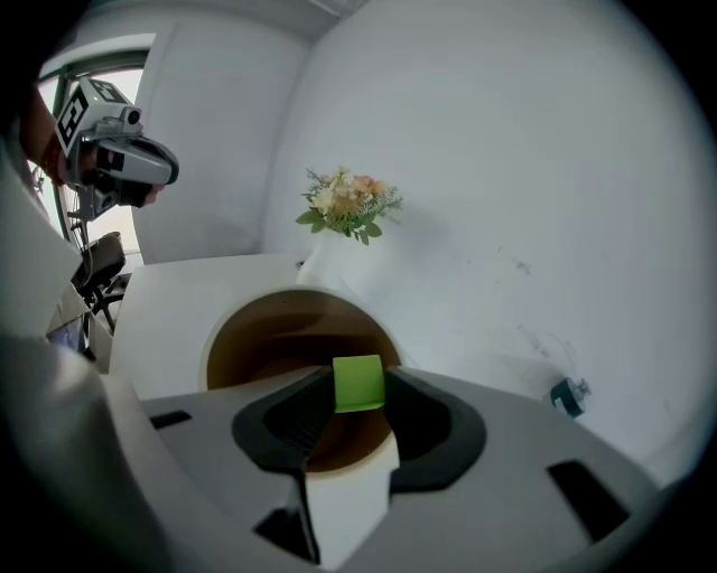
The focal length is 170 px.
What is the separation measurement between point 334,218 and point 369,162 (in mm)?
256

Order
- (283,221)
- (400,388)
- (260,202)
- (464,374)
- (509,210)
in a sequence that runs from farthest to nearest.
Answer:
(260,202) → (283,221) → (464,374) → (509,210) → (400,388)

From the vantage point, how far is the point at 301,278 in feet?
1.26

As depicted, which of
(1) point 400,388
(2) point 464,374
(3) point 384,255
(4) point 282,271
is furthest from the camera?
(4) point 282,271

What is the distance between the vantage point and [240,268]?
0.42 metres

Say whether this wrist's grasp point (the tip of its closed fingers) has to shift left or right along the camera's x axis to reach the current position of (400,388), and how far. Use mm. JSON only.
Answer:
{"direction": "right", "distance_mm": 31}

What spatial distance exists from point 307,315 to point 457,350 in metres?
0.30

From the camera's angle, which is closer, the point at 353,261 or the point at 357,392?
the point at 357,392

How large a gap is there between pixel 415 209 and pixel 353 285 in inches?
11.07

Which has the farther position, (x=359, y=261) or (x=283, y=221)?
(x=283, y=221)

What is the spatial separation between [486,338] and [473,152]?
34.5 centimetres

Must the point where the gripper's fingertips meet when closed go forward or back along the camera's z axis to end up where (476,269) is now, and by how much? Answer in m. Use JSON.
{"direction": "forward", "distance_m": 0.160}

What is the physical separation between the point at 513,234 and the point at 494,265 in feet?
0.20

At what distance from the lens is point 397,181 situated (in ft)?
1.17

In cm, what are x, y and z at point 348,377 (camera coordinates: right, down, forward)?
(-0.7, 6.5, 10.8)

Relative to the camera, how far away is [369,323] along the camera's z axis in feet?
0.64

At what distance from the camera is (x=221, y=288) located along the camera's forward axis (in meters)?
0.34

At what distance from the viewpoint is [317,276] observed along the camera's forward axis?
36.4 centimetres

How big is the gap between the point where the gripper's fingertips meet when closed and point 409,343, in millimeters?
327

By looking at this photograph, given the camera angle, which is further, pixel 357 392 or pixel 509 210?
pixel 509 210

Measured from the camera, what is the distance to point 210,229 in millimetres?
1074

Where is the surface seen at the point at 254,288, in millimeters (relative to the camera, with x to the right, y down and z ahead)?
(-264, 10, 387)

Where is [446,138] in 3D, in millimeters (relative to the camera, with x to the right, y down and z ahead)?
(174, -293, 253)

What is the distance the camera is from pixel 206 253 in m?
1.17

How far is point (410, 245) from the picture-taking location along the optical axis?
14.21 inches

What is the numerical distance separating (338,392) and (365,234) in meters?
0.28

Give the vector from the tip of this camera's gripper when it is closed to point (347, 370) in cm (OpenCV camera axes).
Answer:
(-0.1, 0.8, 0.3)
